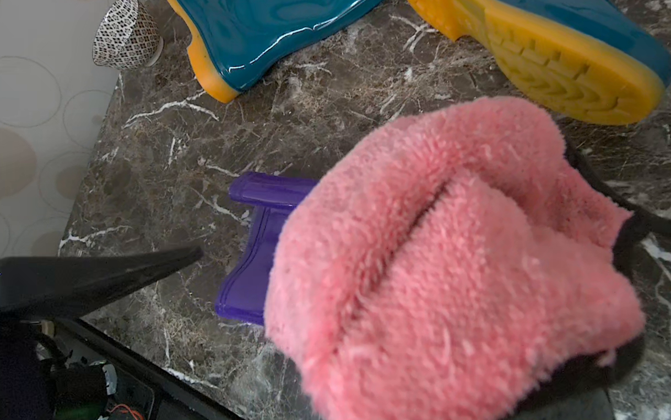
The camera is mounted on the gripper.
**Question:** How far off is point column 32, row 341 from point column 169, row 130 in cm? Use a full sentence.
**Answer:** In the real scene, point column 169, row 130 and point column 32, row 341 are separated by 43.6 cm, point to point.

**Question:** From the viewpoint of this shot, is point column 398, row 48 under 60 cm away? Answer yes or no.
**Answer:** yes

**Question:** What distance is point column 299, row 121 from the camera at in cm? Use a full sentence.
**Answer:** Judging by eye, point column 299, row 121 is 43.5 cm from the camera.

